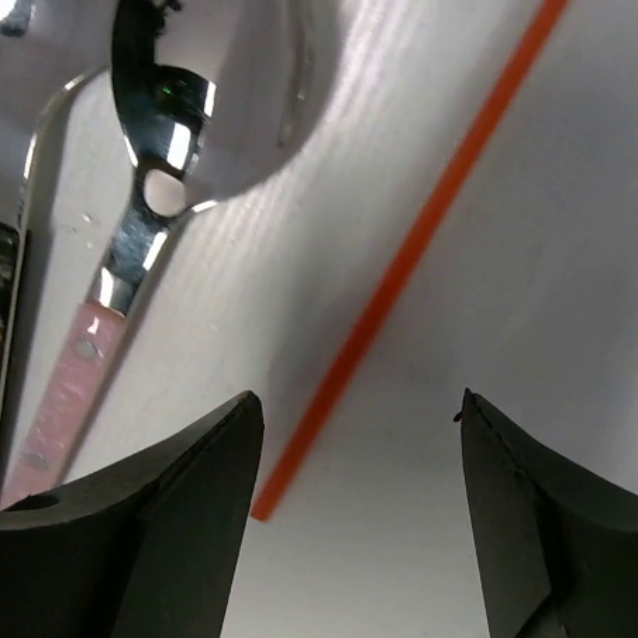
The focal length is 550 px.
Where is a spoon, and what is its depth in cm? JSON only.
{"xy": [214, 99], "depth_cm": 10.7}
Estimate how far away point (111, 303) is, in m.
0.140
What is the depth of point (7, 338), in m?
0.146
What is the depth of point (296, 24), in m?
0.101
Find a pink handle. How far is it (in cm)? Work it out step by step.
Position in the image: (93, 341)
Edge pixels: (41, 403), (83, 421)
Apparent span = sqrt((83 - 41)^2 + (421 - 403)^2) = 46 px
Actual span: about 1.2 cm
Distance = focal length * actual span / apparent span = 550 * 1.2 / 46 = 14.3 cm
